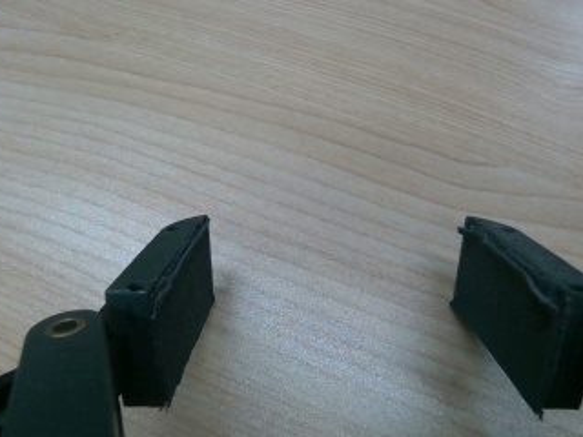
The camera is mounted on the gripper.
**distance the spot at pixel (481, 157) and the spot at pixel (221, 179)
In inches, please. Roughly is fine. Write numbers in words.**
Three inches

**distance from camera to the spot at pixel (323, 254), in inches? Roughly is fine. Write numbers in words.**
Five inches

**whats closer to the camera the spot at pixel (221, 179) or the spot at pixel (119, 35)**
The spot at pixel (221, 179)

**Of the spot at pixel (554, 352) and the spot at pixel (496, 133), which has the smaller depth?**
The spot at pixel (554, 352)

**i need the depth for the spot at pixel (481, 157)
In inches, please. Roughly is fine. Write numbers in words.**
Five inches

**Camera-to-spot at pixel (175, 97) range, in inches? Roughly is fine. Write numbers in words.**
Six inches

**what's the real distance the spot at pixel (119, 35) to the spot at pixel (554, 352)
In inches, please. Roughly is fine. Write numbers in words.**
Seven inches

